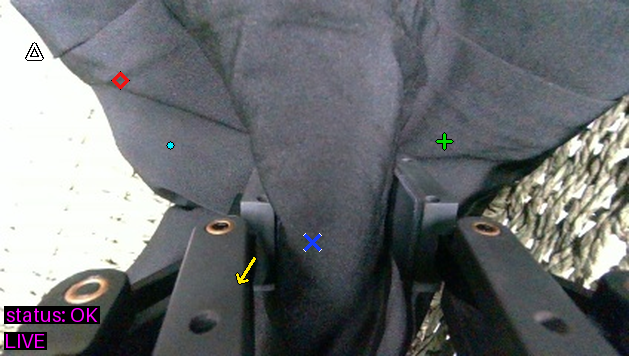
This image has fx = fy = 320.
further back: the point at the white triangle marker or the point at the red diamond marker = point at the white triangle marker
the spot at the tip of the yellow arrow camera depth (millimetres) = 60
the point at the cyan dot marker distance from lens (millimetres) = 127
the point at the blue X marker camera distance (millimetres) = 80
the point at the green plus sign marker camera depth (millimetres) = 114
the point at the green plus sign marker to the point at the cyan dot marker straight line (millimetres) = 104
